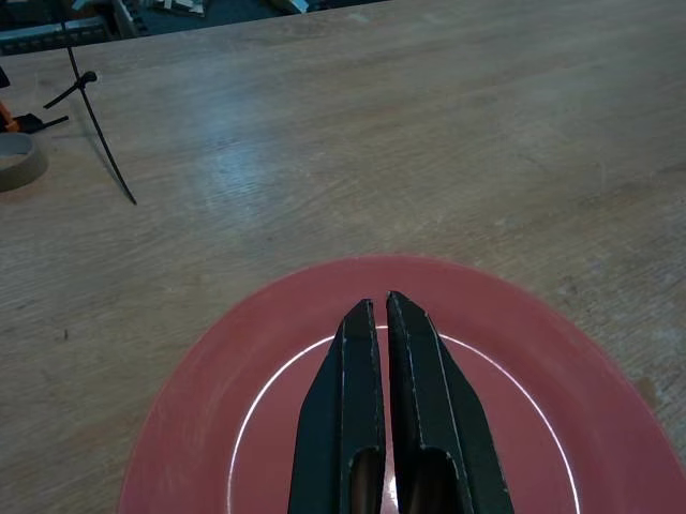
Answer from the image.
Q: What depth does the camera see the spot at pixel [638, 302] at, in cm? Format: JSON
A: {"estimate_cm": 22.7}
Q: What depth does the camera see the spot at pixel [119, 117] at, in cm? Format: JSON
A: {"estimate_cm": 35.0}
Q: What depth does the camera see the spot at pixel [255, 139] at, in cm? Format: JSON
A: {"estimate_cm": 33.0}
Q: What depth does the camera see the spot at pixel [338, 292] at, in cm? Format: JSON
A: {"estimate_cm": 21.3}
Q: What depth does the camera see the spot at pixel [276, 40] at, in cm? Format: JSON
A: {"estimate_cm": 46.4}
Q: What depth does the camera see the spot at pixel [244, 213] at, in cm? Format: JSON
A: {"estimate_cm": 27.2}
